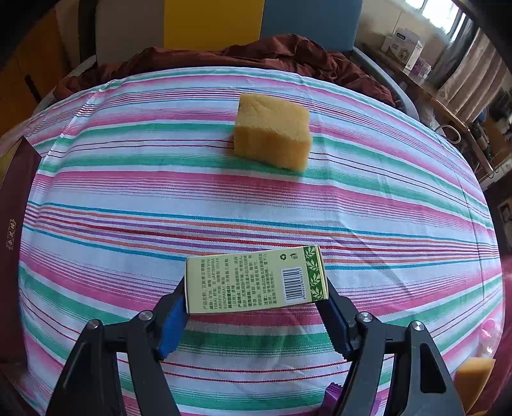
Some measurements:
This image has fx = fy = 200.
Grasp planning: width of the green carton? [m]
Probably around 0.029 meters.

